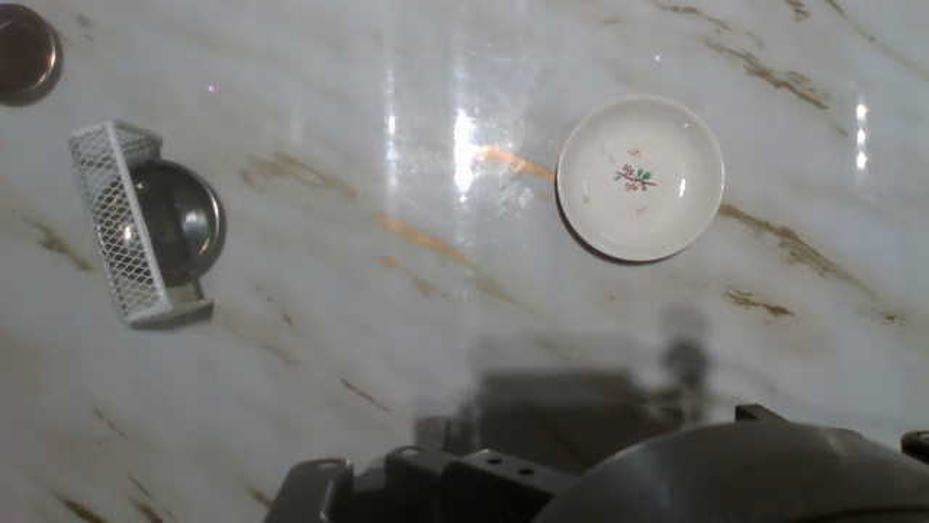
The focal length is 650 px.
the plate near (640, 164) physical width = 10.2 cm
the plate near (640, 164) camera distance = 41.8 cm
